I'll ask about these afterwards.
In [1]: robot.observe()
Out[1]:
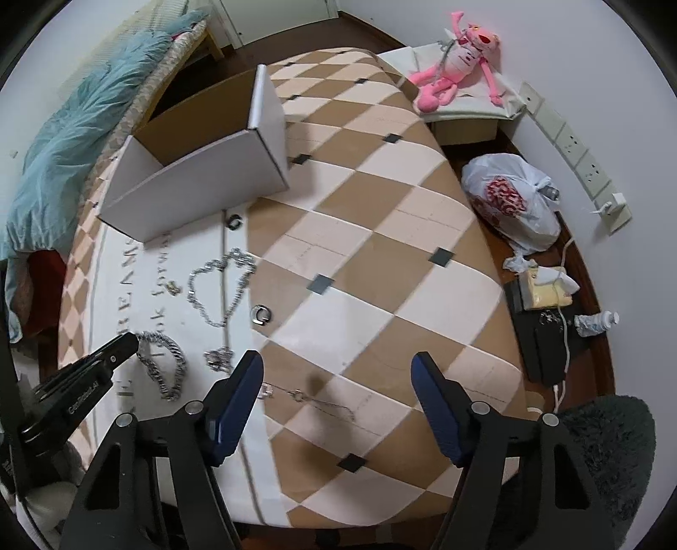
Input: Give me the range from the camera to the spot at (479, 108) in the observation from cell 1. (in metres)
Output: It's roughly 0.508 m from the lens.
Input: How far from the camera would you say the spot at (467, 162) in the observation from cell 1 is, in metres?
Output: Estimated at 0.664 m.
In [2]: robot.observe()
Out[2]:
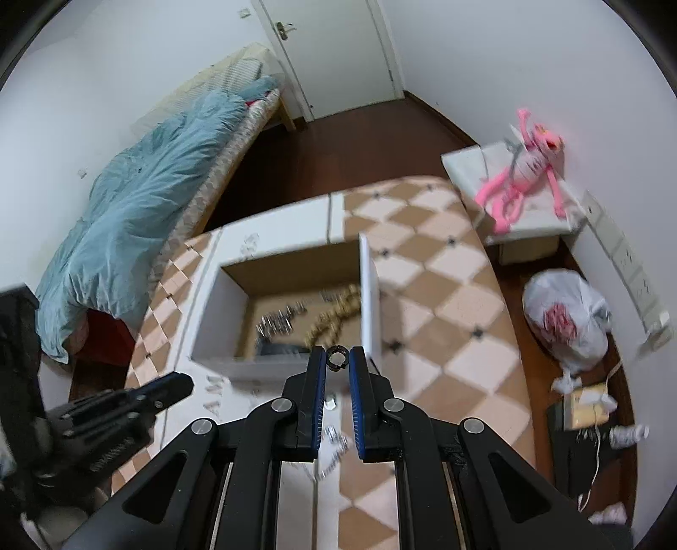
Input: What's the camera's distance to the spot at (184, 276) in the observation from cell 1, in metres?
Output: Estimated at 0.202 m.
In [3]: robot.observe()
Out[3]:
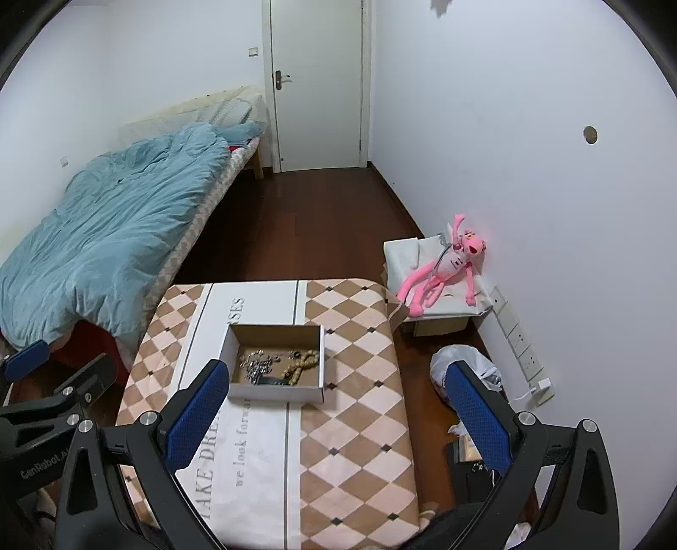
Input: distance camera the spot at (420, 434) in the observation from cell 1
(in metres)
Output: Estimated at 0.138 m.
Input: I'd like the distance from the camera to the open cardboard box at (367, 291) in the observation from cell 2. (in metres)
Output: 0.206 m.
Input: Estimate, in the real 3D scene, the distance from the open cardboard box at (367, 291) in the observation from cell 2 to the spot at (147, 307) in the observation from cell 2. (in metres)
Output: Just about 0.498 m.
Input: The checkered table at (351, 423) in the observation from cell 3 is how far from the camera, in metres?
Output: Roughly 0.394 m from the viewpoint.
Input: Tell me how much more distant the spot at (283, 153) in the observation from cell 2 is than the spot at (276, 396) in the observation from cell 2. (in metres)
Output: That's about 1.489 m.
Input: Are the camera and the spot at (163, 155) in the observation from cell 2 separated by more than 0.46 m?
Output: Yes.
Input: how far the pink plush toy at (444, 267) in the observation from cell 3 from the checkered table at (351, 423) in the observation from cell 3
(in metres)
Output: 0.743 m
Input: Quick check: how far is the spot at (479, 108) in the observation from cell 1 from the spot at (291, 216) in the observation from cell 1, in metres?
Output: Close to 0.686 m.
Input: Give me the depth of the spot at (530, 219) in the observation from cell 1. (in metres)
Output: 0.460 m from the camera.
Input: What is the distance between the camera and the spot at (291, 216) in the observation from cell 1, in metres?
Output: 0.197 m or so.
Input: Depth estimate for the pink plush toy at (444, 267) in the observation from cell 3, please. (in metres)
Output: 0.945 m, roughly.
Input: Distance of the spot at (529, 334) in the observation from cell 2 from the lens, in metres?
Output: About 0.576 m.
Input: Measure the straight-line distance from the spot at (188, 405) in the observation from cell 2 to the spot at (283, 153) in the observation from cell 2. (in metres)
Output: ~1.880 m
